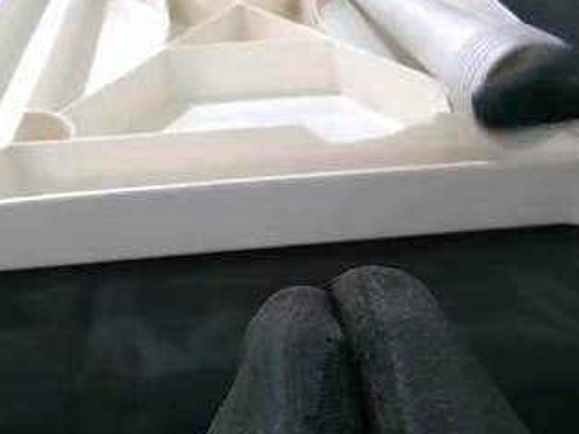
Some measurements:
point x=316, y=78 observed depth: 47.0 centimeters
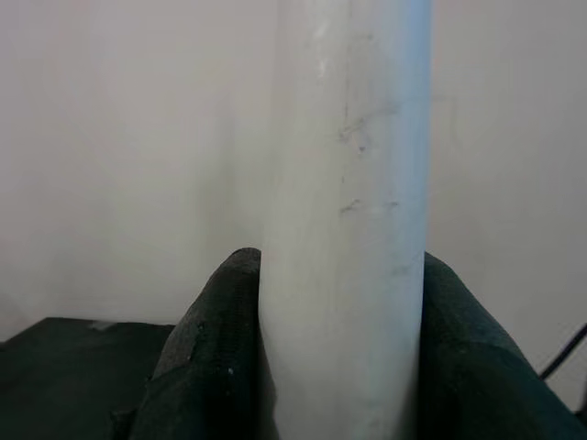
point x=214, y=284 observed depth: 7.7 centimeters
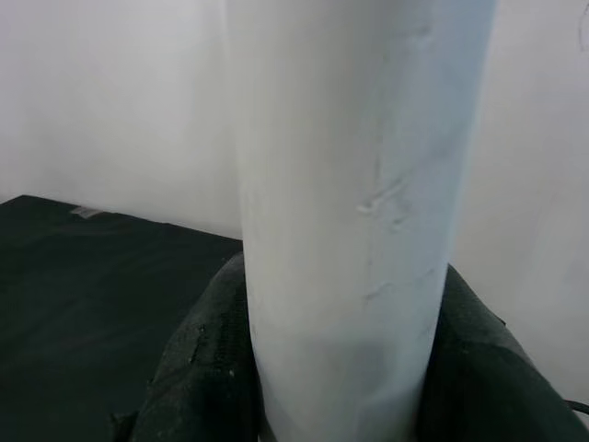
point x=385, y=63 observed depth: 5.0 centimeters
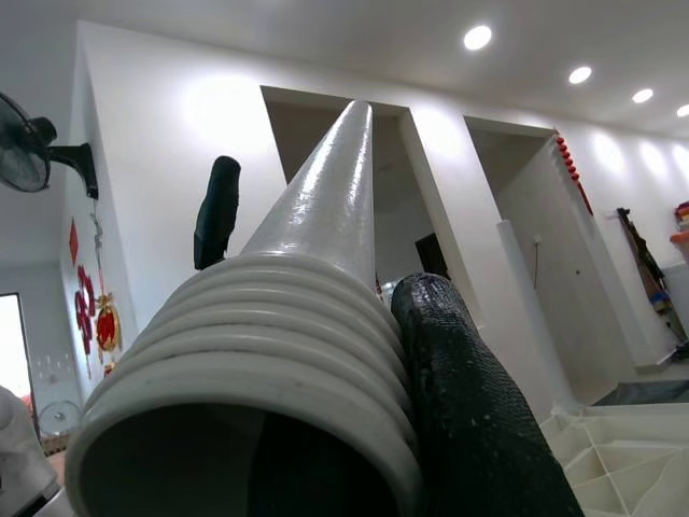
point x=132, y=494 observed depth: 6.5 centimeters
